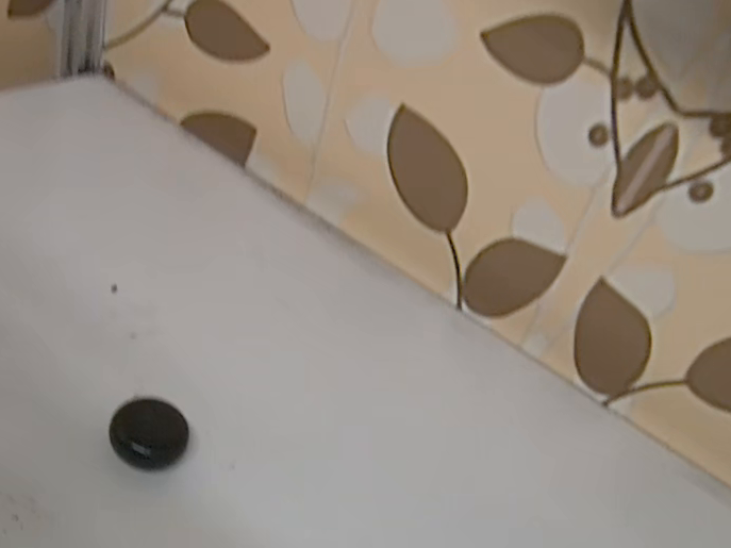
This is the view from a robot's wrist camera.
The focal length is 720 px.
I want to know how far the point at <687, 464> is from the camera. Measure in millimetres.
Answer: 631 mm
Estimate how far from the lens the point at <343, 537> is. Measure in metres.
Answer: 0.434 m
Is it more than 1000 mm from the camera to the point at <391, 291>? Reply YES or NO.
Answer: NO
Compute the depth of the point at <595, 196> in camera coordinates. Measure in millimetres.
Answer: 645 mm
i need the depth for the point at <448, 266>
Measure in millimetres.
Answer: 725 mm
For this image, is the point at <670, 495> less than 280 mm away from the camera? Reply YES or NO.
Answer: NO
